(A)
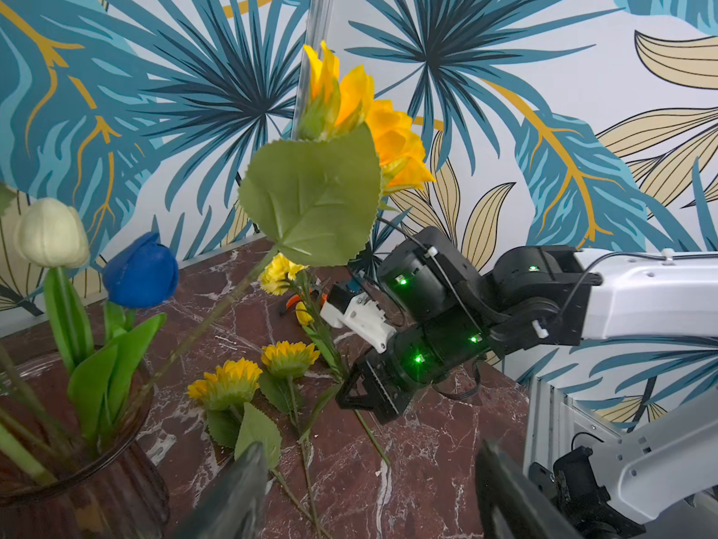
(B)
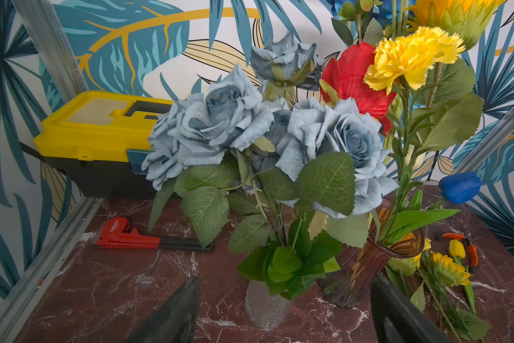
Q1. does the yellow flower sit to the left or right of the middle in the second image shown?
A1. right

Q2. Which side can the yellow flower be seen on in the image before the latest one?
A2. left

